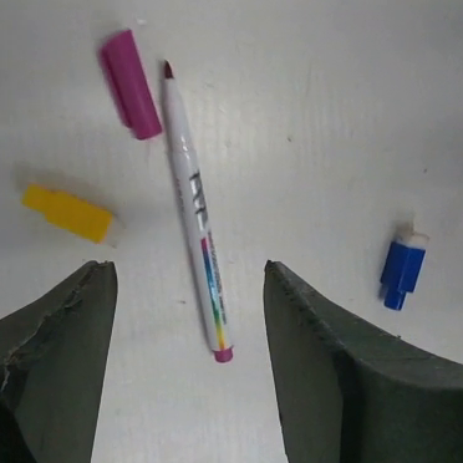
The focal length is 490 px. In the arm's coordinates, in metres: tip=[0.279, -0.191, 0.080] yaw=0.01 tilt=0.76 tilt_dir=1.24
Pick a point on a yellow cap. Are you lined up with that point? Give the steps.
Yellow cap: pixel (71, 214)
Going straight down, the gripper lands at: (144, 230)
Offset right in the picture ≈ -0.031 m
Offset up in the picture ≈ 0.010 m
Picture right, in the arm's axes = (cos(yaw), sin(yaw)) = (cos(0.01), sin(0.01)) = (1.000, 0.010)
Picture up, in the arm's axes = (-sin(yaw), cos(yaw)) = (-0.010, 1.000)
Move = offset right × picture right + offset up × picture up = -0.031 × (1.000, 0.010) + 0.010 × (-0.010, 1.000) = (-0.031, 0.010) m
New position = tip + move = (0.279, -0.191) + (-0.031, 0.010) = (0.248, -0.181) m
Distance to move = √((-0.031)² + 0.010²) = 0.033 m
Lined up (within 0.02 m)? 0.033 ≥ 0.02, so no
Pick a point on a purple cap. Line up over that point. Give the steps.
Purple cap: pixel (121, 62)
Going straight down, the gripper lands at: (144, 230)
Offset right in the picture ≈ -0.010 m
Offset up in the picture ≈ 0.068 m
Picture right, in the arm's axes = (cos(yaw), sin(yaw)) = (cos(0.01), sin(0.01)) = (1.000, 0.010)
Picture up, in the arm's axes = (-sin(yaw), cos(yaw)) = (-0.010, 1.000)
Move = offset right × picture right + offset up × picture up = -0.010 × (1.000, 0.010) + 0.068 × (-0.010, 1.000) = (-0.011, 0.068) m
New position = tip + move = (0.279, -0.191) + (-0.011, 0.068) = (0.268, -0.123) m
Distance to move = √((-0.011)² + 0.068²) = 0.069 m
Lined up before moving (within 0.02 m)? 0.069 ≥ 0.02, so no
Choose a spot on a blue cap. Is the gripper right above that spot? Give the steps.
Blue cap: pixel (406, 252)
Going straight down, the gripper lands at: (144, 230)
Offset right in the picture ≈ 0.127 m
Offset up in the picture ≈ -0.016 m
Picture right, in the arm's axes = (cos(yaw), sin(yaw)) = (cos(0.01), sin(0.01)) = (1.000, 0.010)
Picture up, in the arm's axes = (-sin(yaw), cos(yaw)) = (-0.010, 1.000)
Move = offset right × picture right + offset up × picture up = 0.127 × (1.000, 0.010) + (-0.016) × (-0.010, 1.000) = (0.127, -0.015) m
New position = tip + move = (0.279, -0.191) + (0.127, -0.015) = (0.406, -0.206) m
Distance to move = √(0.127² + (-0.015)²) = 0.128 m
Lined up (within 0.02 m)? 0.128 ≥ 0.02, so no
